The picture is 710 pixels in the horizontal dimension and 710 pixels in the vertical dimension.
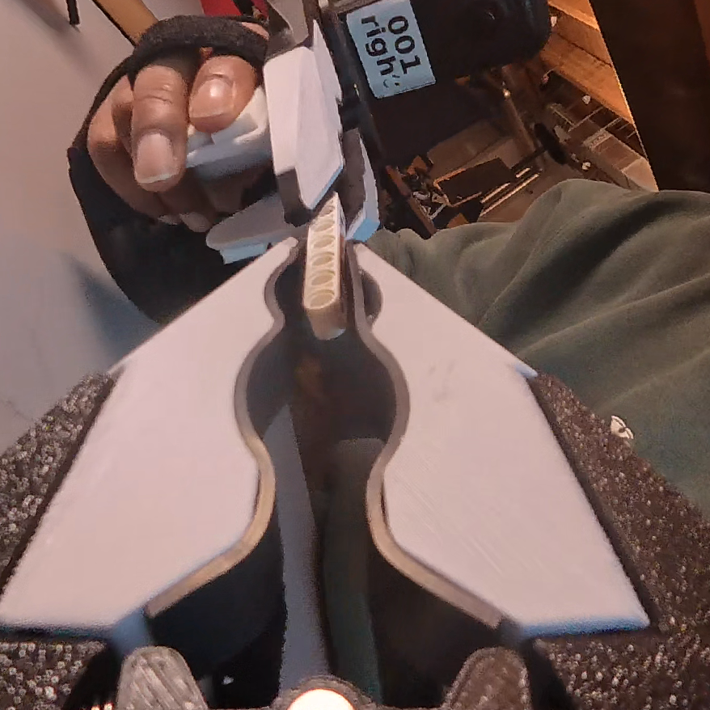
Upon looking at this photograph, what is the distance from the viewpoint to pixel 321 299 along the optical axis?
13.0 cm

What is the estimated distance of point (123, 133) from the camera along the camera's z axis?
240mm

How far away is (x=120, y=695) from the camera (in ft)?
0.201

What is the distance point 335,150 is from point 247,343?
9.3 centimetres

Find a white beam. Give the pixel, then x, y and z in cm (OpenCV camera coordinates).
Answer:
[326,287], at (-0.6, -1.4, 13.2)

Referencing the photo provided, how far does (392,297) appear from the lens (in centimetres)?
11.5

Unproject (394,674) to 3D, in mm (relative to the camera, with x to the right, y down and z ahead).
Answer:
(15, 128, 272)

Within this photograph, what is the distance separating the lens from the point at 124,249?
0.305m

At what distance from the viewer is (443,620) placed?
0.072 m

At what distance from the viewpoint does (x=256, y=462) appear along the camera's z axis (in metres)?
0.083

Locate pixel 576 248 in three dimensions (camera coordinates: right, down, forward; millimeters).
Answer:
(135, -67, 400)

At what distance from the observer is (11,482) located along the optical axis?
7.9cm
